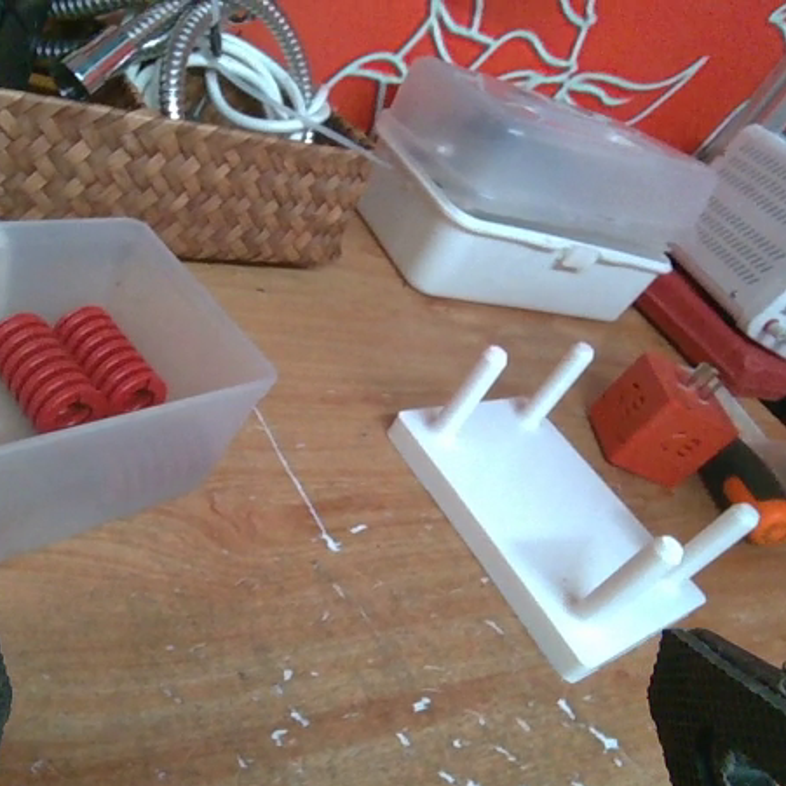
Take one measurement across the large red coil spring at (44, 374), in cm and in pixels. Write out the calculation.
Actual size ≈ 2.6 cm
Endpoints: (16, 396), (68, 356)
Size in pixels = √((68 - 16)² + (396 - 356)²) = 66 px
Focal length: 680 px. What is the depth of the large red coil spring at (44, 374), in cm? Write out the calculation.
Distance from the camera = focal length · actual size / size in pixels = 680 · 2.6 / 66 = 26.8 cm
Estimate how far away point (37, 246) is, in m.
0.272
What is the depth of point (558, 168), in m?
0.477
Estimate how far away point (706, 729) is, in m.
0.081
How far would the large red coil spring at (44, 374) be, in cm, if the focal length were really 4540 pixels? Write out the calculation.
Distance from the camera = focal length · actual size / size in pixels = 4540 · 2.6 / 66 = 178.8 cm
